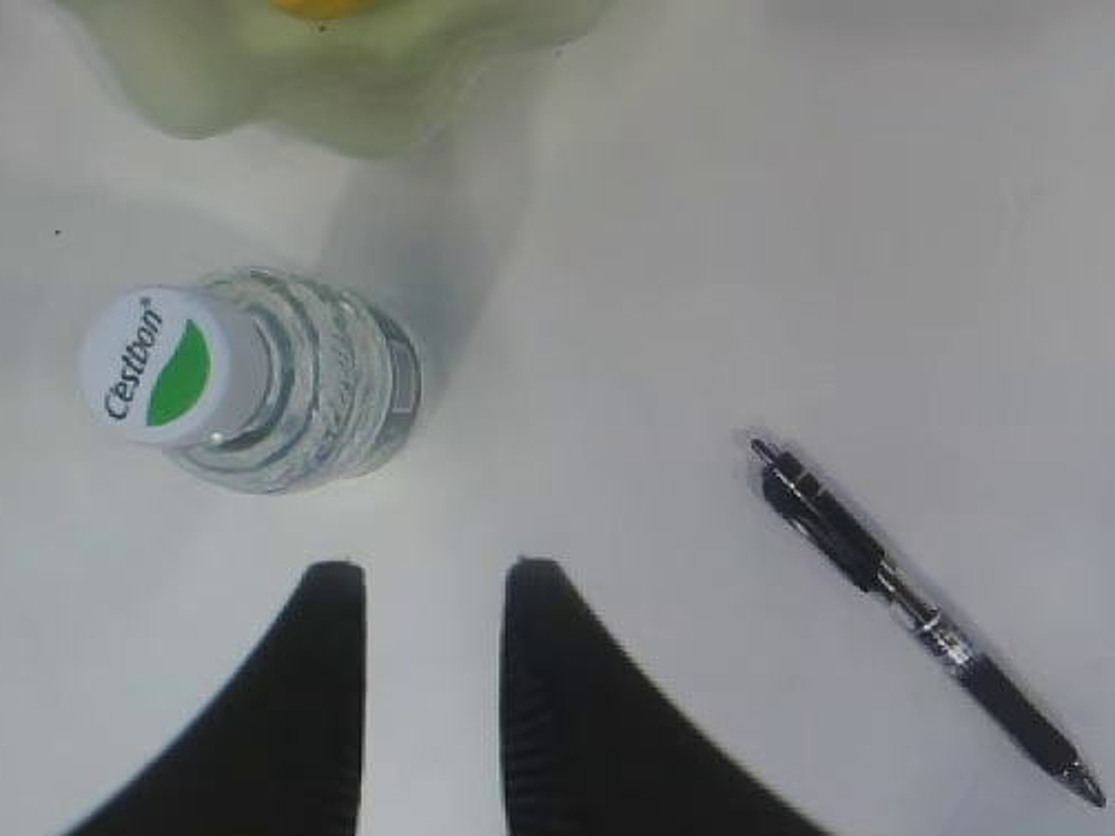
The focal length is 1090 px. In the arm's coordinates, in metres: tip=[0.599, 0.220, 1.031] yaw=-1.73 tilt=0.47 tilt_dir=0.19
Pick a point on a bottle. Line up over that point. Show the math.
Bottle: pixel (264, 378)
Where the gripper would land: (547, 504)
Offset right in the image ≈ -0.050 m
Offset up in the image ≈ 0.034 m
Image right, in the arm's axes = (cos(yaw), sin(yaw)) = (cos(-1.73), sin(-1.73)) = (-0.159, -0.987)
Image up, in the arm's axes = (-sin(yaw), cos(yaw)) = (0.987, -0.159)
Move = offset right * image right + offset up * image up = -0.050 * (-0.159, -0.987) + 0.034 * (0.987, -0.159) = (0.042, 0.044) m
New position = tip + move = (0.599, 0.220) + (0.042, 0.044) = (0.641, 0.264) m
Distance to move = sqrt(0.042^2 + 0.044^2) = 0.061 m
Already lined up (within 0.02 m)? 0.061 >= 0.02, so no
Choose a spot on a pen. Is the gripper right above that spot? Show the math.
Pen: pixel (796, 495)
Where the gripper would land: (547, 504)
Offset right in the image ≈ 0.079 m
Offset up in the image ≈ 0.005 m
Image right, in the arm's axes = (cos(yaw), sin(yaw)) = (cos(-1.73), sin(-1.73)) = (-0.159, -0.987)
Image up, in the arm's axes = (-sin(yaw), cos(yaw)) = (0.987, -0.159)
Move = offset right * image right + offset up * image up = 0.079 * (-0.159, -0.987) + 0.005 * (0.987, -0.159) = (-0.008, -0.079) m
New position = tip + move = (0.599, 0.220) + (-0.008, -0.079) = (0.591, 0.141) m
Distance to move = sqrt((-0.008)^2 + (-0.079)^2) = 0.079 m
Lined up (within 0.02 m)? 0.079 >= 0.02, so no
